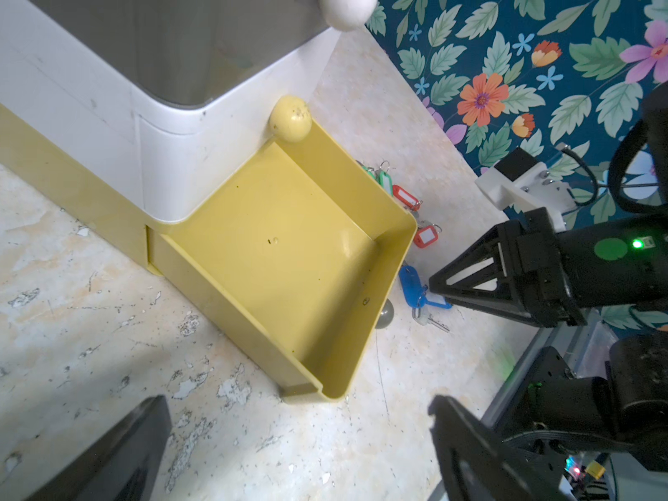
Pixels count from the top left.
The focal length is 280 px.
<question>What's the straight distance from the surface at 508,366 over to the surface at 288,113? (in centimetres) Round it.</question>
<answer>about 38 centimetres</answer>
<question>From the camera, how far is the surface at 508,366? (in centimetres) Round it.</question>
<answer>about 37 centimetres</answer>
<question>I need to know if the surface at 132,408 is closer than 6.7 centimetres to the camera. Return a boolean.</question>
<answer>false</answer>
